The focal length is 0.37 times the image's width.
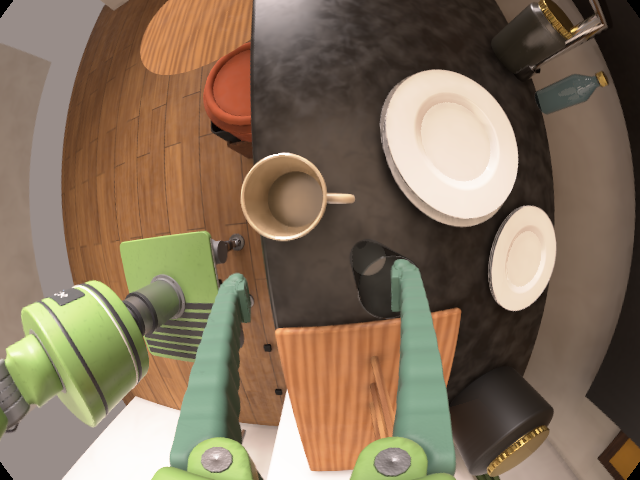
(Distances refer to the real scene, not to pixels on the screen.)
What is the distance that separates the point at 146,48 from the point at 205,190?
97.8 centimetres

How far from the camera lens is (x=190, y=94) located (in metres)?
1.168

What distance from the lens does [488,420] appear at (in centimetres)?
29.1

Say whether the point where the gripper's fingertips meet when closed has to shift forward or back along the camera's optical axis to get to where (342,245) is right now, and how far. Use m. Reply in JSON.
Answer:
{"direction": "forward", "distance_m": 0.146}

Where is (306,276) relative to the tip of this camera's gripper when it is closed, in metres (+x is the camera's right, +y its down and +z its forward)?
(-0.022, 0.014, 0.156)

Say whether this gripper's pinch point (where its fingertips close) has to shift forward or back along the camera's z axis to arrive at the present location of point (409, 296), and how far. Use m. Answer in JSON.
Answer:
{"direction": "back", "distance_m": 0.080}

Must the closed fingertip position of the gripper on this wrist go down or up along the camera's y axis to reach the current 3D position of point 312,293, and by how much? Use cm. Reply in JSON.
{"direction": "down", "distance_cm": 4.4}

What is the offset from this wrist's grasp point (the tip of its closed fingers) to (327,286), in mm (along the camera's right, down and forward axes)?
(13, 31, 157)

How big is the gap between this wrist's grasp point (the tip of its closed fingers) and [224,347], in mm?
134

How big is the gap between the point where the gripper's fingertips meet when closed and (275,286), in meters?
0.180

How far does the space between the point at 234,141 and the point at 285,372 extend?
948mm

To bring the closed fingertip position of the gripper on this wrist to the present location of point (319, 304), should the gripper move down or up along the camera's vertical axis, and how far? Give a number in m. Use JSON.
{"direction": "down", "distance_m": 0.064}

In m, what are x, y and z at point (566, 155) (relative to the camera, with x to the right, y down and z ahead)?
(1.540, -0.528, 0.807)

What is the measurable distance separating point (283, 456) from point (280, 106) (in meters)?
0.948

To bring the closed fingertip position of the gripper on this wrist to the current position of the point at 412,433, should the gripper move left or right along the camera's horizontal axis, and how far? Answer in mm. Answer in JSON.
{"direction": "right", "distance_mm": 27}

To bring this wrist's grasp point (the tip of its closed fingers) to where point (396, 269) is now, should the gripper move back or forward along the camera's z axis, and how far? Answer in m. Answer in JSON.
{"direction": "back", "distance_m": 0.025}

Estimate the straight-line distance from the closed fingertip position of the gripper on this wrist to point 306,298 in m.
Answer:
0.172

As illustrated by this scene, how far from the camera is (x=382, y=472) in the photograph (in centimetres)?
3.4

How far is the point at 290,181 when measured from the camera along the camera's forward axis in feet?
1.172

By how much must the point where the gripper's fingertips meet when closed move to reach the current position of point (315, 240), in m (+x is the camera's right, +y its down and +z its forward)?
(-0.007, -0.045, 0.147)
